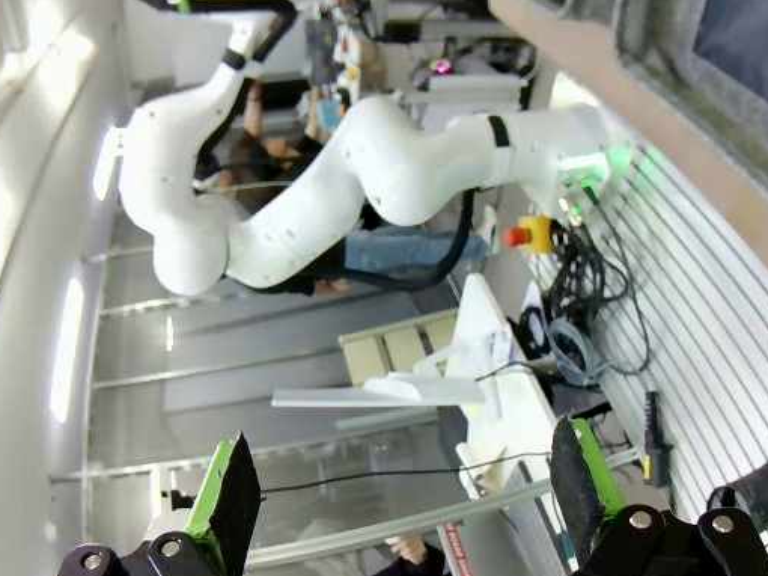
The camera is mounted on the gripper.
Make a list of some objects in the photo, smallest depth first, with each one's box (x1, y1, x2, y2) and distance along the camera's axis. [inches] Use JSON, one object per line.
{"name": "black handheld tool", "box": [643, 391, 673, 496], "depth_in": 29.7}
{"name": "coiled gray cable", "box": [547, 318, 605, 388], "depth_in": 36.5}

